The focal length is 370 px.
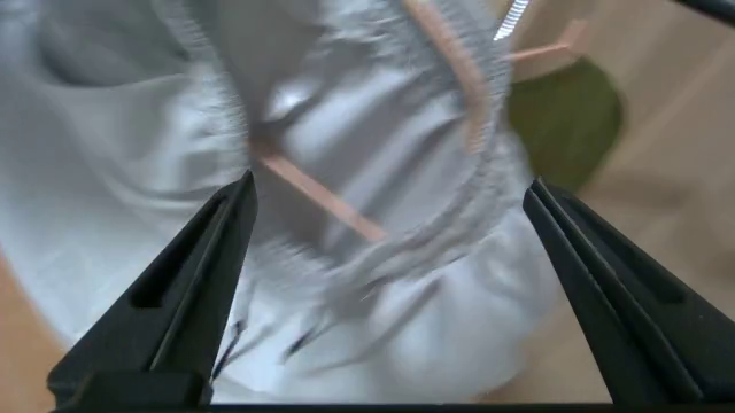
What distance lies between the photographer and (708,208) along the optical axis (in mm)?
500

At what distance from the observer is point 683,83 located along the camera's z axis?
46.7cm

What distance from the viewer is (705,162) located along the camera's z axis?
1.583 feet

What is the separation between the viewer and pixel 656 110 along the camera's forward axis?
0.489m

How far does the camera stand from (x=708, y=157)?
0.482 metres

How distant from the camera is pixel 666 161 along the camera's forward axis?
502 mm

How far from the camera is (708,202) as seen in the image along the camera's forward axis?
1.632 ft

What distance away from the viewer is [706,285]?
21.45 inches
